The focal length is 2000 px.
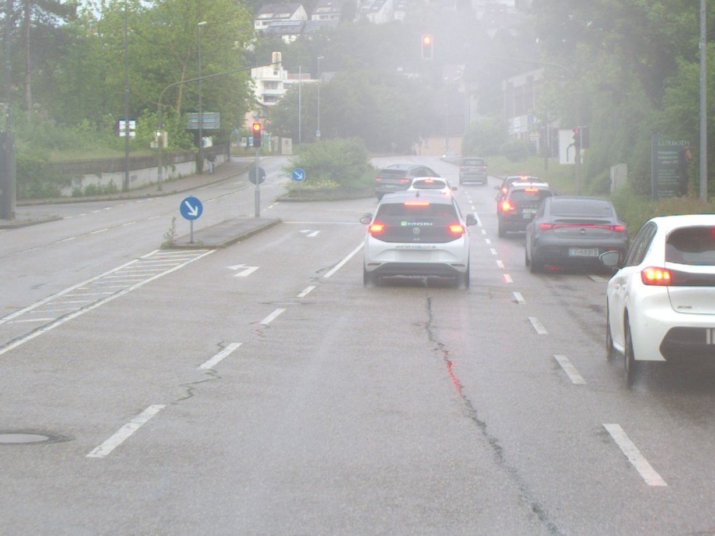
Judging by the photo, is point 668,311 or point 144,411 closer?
point 144,411

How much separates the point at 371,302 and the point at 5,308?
5123 mm

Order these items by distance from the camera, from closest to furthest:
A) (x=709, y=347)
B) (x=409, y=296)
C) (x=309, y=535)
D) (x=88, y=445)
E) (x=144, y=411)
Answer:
1. (x=309, y=535)
2. (x=88, y=445)
3. (x=144, y=411)
4. (x=709, y=347)
5. (x=409, y=296)

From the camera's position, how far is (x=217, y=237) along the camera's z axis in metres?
47.6

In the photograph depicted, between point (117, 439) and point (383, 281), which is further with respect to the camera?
point (383, 281)

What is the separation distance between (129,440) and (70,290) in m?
16.2

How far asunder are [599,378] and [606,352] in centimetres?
228

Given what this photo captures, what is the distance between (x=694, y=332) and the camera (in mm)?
15765

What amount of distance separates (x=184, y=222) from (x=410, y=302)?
69.9 feet

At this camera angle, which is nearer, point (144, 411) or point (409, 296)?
point (144, 411)

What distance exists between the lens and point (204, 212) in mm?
48179

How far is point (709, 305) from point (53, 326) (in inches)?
338

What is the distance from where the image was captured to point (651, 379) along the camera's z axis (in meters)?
15.9

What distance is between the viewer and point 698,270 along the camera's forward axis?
15756 mm

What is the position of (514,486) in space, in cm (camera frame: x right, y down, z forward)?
(84, 117, 1071)

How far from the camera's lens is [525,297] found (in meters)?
28.8

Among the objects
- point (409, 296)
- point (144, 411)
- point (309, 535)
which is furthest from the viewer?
point (409, 296)

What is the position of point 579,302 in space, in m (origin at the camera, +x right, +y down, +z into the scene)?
(3.05, 0.48, 27.45)

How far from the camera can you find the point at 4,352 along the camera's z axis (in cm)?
1844

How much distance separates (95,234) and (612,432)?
35590 millimetres

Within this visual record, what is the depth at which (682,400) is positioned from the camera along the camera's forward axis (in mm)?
15818

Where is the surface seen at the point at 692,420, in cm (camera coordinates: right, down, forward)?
(233, 106, 1397)

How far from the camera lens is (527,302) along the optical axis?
2744cm
